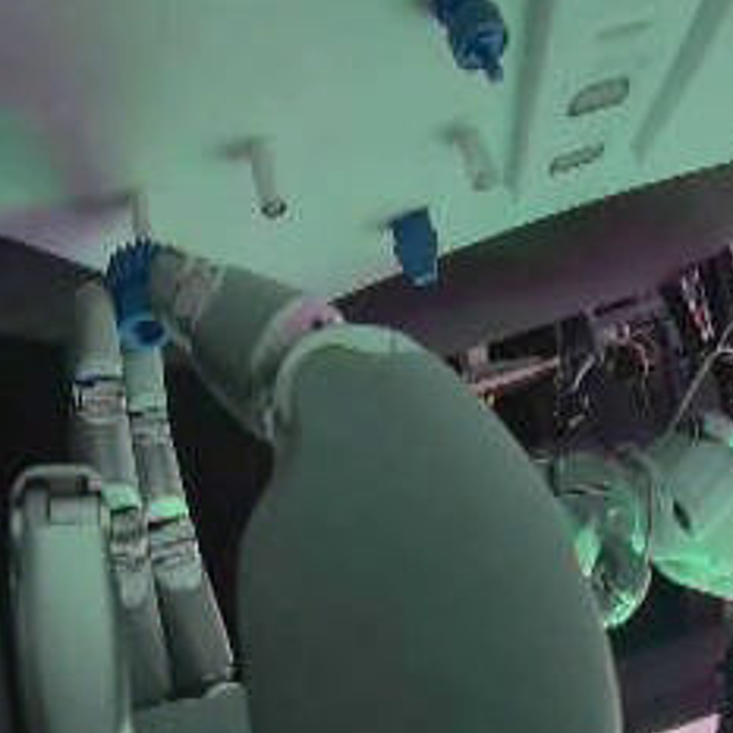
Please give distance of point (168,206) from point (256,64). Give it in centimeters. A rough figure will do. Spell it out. six centimetres
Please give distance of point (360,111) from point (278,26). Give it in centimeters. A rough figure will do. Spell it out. four centimetres
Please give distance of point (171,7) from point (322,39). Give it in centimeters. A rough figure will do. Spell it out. four centimetres
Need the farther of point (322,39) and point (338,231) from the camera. point (338,231)
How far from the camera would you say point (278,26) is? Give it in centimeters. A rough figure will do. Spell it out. nine centimetres
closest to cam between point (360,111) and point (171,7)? point (171,7)
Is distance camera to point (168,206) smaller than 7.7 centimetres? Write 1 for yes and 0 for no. 0
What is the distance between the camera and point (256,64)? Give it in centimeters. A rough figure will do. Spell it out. nine centimetres
